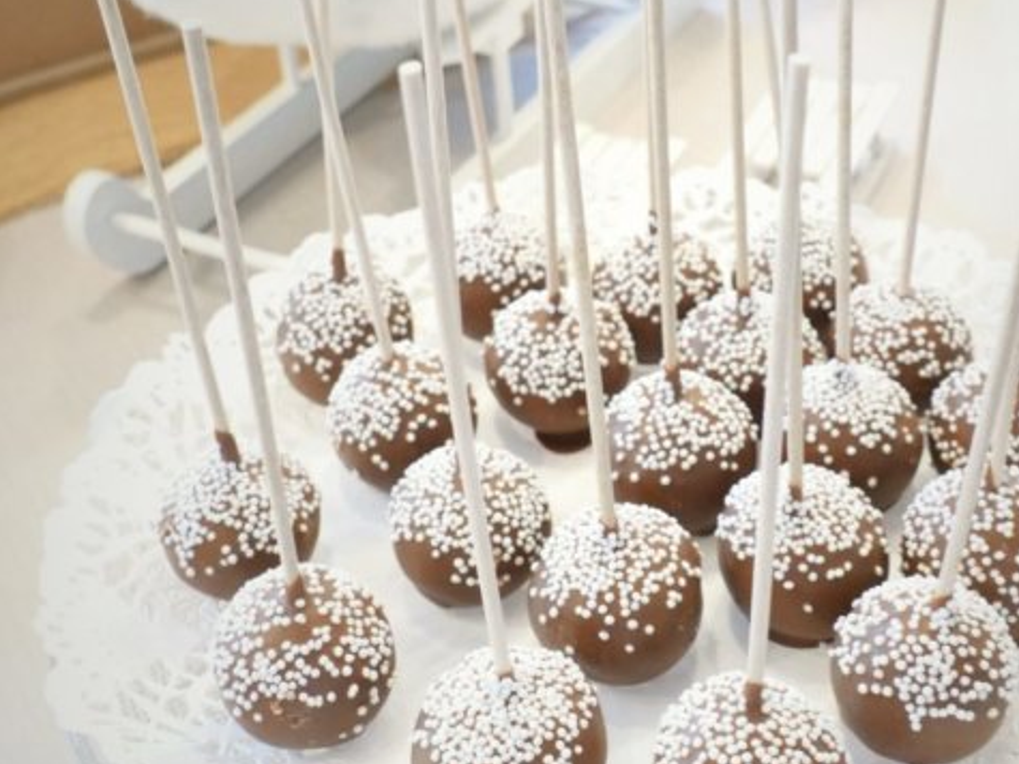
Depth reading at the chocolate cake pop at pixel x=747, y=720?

~41.0 centimeters.

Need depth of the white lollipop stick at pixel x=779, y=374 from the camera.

~37.2 centimeters.

